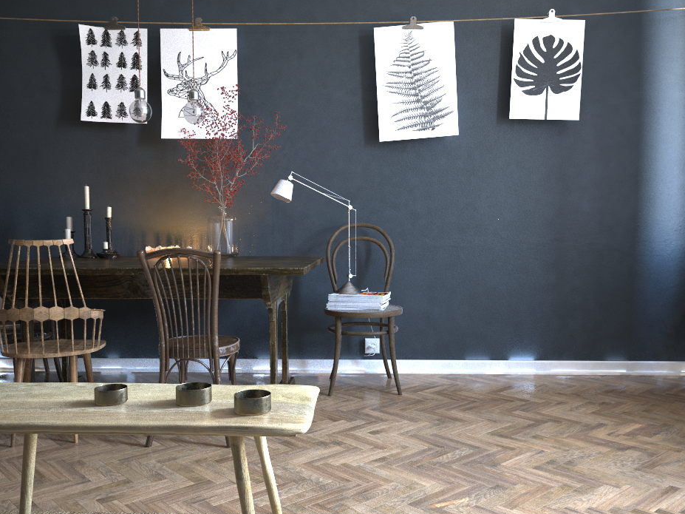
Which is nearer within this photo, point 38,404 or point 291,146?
point 38,404

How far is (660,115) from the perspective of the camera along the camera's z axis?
3.88 meters

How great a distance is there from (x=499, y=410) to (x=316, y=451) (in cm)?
104

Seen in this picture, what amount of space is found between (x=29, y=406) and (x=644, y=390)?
3238 mm

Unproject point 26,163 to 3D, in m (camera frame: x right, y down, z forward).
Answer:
(-1.95, -0.57, 4.10)

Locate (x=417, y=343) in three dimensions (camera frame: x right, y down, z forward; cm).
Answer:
(46, 53, 402)

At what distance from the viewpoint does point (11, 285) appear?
3073mm

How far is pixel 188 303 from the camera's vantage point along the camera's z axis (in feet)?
13.4

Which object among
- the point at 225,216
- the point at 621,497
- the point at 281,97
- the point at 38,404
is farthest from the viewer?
the point at 281,97

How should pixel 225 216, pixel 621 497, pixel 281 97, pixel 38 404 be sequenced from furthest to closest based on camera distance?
pixel 281 97 > pixel 225 216 > pixel 621 497 > pixel 38 404

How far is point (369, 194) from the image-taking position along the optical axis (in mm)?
3998

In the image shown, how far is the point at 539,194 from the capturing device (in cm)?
394

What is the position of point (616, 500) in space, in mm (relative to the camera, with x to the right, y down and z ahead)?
(901, 799, 2120)

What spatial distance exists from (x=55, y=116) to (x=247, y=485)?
11.5 ft

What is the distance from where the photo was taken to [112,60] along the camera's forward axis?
395cm

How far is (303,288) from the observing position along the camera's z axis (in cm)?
405

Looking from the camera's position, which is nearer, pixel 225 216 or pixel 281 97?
pixel 225 216

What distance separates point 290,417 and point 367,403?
215 cm

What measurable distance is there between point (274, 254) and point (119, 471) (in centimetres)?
186

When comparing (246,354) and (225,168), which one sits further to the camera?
(246,354)

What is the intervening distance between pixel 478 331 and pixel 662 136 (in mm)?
1594

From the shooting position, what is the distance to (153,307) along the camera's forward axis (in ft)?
13.4

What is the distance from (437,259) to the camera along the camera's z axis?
3.99m
